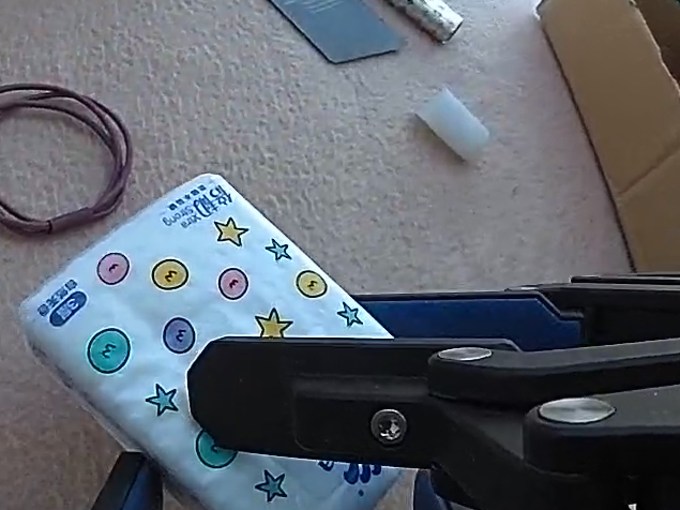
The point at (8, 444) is 0.0 centimeters above the table.
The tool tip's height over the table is 3.9 centimeters.
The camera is 15.8 centimeters above the table.
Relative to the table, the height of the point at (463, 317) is 6.1 centimeters.
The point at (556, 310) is 7.4 centimeters above the table.
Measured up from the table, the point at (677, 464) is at 13.0 centimeters.
